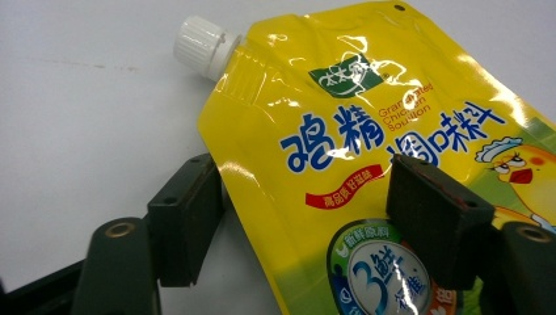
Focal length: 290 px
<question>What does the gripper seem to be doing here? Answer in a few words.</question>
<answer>Reaching to grasp a seasoning pouch</answer>
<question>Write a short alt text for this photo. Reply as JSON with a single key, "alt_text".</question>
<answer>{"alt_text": "Black gripper fingers over a shiny yellow pouch of chicken bouillon seasoning with a white cap, lying on a pale surface."}</answer>
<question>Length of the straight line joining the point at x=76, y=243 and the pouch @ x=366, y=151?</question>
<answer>roughly 11 cm</answer>
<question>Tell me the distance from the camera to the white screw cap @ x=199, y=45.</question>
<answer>Close to 11 cm.</answer>
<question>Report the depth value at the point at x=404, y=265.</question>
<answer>Around 9 cm.</answer>
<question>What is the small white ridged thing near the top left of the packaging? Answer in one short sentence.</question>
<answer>It is the plastic screw cap on the pouch's spout.</answer>
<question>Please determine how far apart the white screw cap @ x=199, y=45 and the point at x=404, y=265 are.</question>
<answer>My estimate is 11 cm.</answer>
